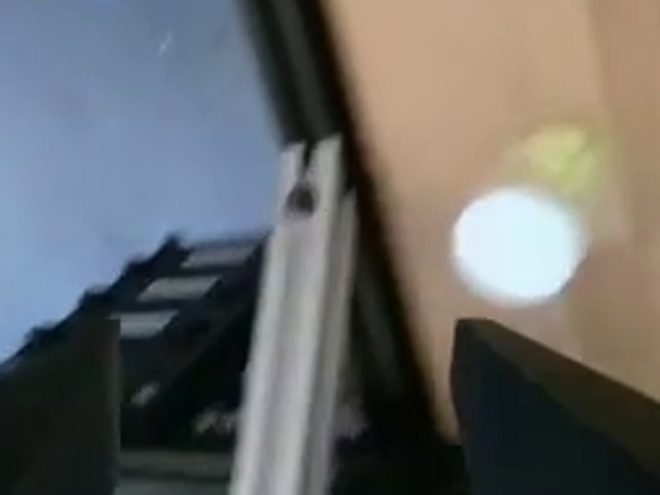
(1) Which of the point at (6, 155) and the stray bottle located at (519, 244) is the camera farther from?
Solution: That would be the point at (6, 155).
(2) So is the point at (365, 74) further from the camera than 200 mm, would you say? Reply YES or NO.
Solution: YES
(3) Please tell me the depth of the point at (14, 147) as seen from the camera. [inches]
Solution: Depth: 53 in.
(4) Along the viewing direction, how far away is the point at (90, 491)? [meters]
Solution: I'd estimate 0.09 m.
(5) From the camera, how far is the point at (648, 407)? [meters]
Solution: Estimated at 0.08 m.
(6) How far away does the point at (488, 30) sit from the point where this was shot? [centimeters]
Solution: Somewhere near 24 cm.
